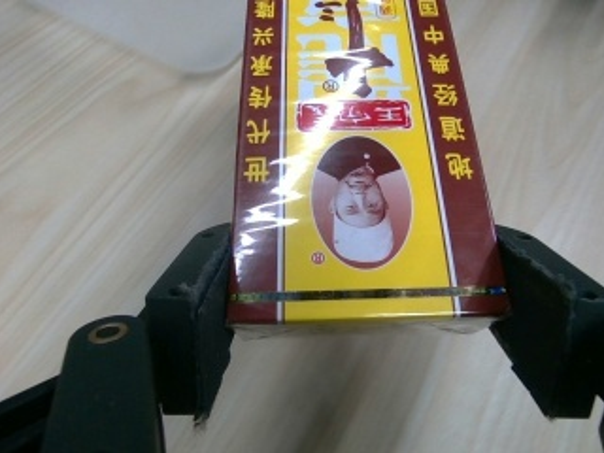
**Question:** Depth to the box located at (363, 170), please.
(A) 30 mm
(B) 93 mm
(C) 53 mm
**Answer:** B

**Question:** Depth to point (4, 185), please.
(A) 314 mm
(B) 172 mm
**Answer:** B

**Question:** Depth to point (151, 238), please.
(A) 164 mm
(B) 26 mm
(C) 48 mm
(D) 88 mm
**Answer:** A

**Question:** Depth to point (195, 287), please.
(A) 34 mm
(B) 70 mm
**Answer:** B

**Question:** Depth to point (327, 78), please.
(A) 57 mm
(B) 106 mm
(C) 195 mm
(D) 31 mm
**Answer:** B

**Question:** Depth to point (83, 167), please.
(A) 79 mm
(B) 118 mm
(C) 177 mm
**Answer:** C

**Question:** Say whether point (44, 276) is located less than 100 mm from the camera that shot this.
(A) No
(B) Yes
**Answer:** A

